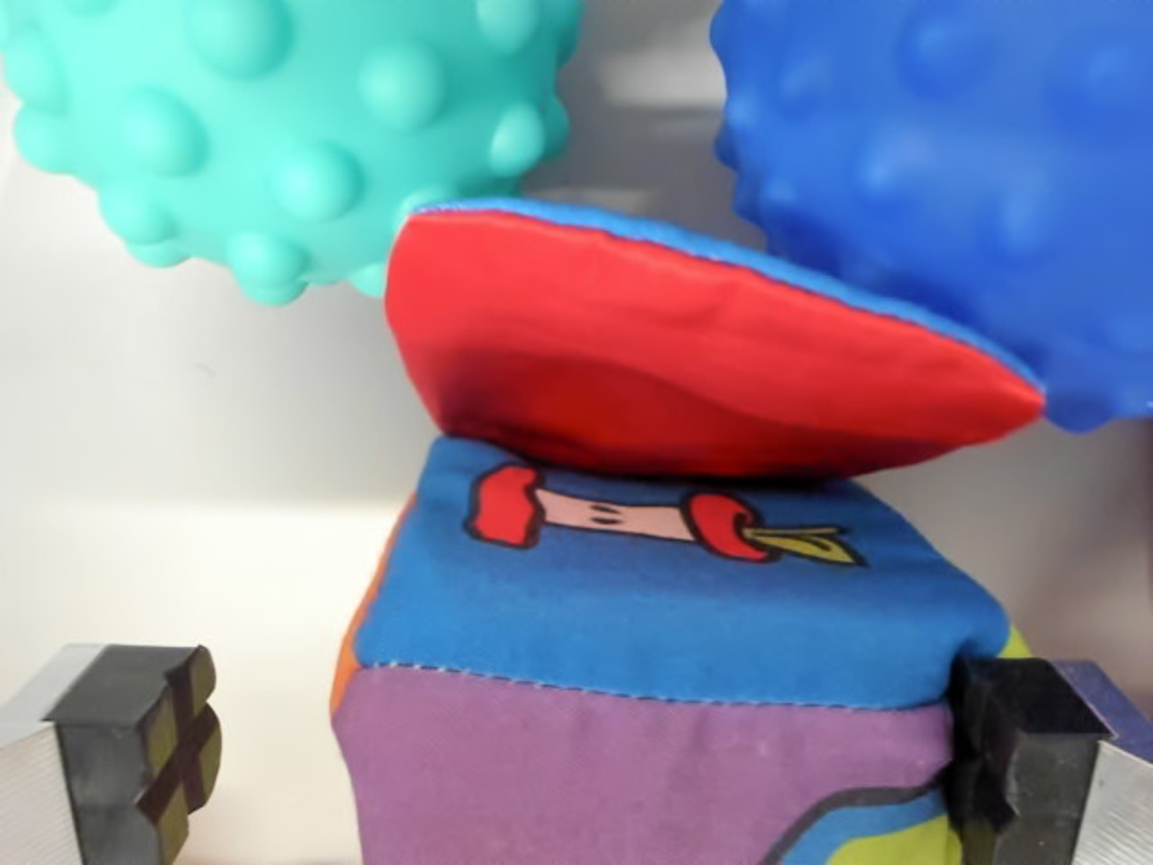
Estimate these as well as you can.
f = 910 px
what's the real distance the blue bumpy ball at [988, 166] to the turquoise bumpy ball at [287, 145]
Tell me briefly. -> Best guess: 6.6 centimetres.
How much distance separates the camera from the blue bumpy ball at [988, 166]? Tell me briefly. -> About 7.9 centimetres.
